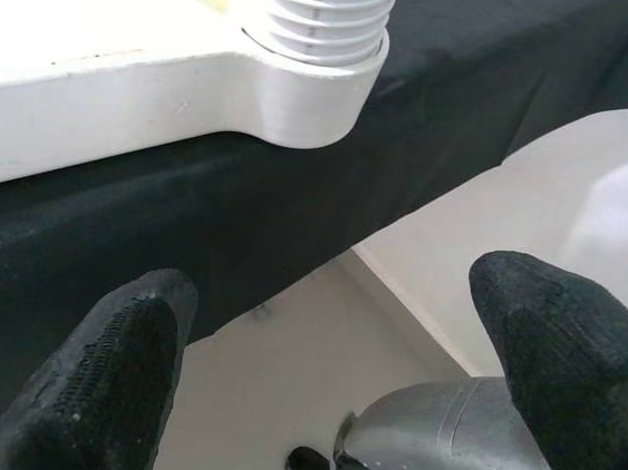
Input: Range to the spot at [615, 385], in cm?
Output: Approximately 6.2 centimetres.
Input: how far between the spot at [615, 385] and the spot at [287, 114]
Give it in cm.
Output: Approximately 14.1 centimetres.
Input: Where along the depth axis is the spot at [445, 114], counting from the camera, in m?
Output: Approximately 0.273 metres.
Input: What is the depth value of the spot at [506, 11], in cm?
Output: Approximately 28.7 centimetres.
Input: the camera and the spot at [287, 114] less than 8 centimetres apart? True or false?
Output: False.
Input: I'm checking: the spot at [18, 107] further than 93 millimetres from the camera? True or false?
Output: True.
